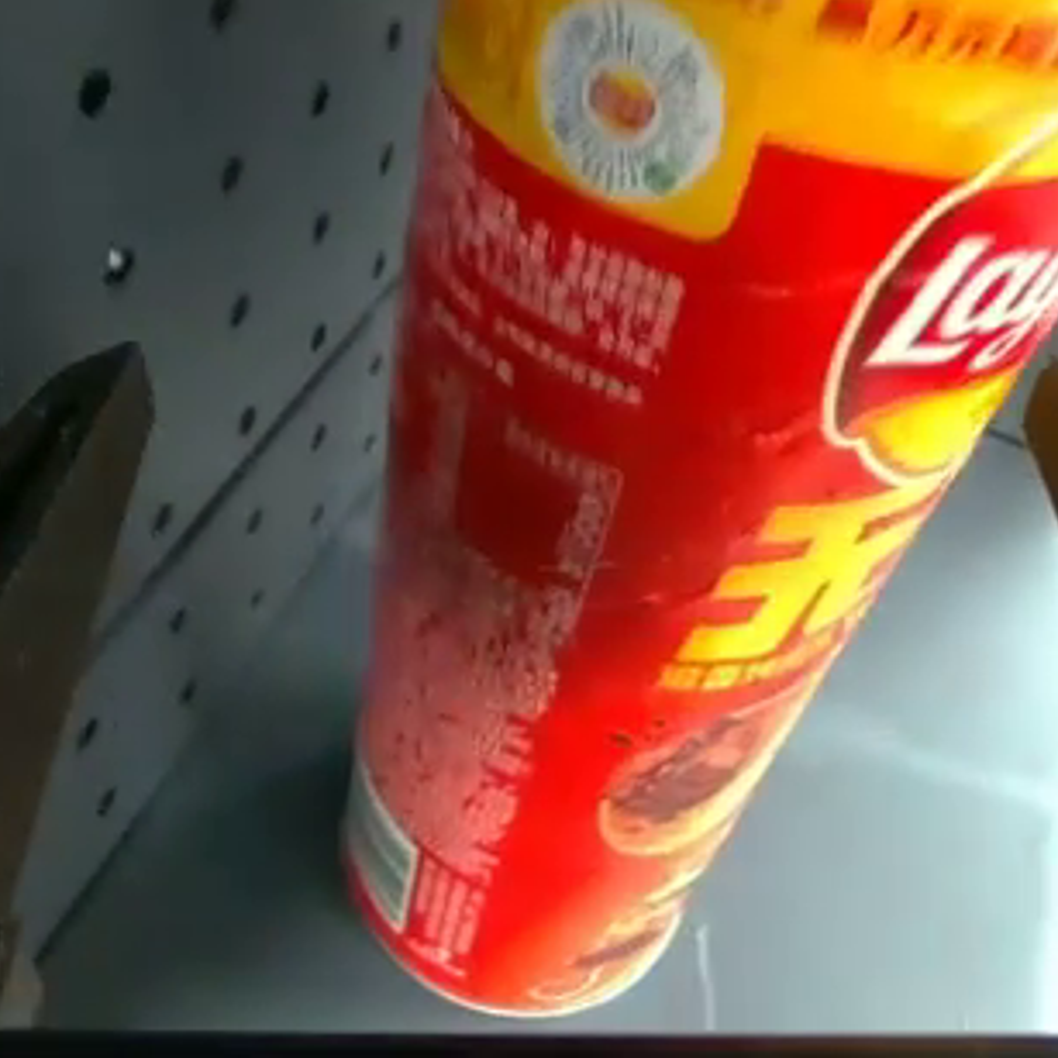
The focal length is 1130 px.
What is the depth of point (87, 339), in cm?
13.9
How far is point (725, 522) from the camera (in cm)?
10.1
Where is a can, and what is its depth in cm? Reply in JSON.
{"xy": [839, 43], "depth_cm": 7.0}
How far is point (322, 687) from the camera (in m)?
0.23
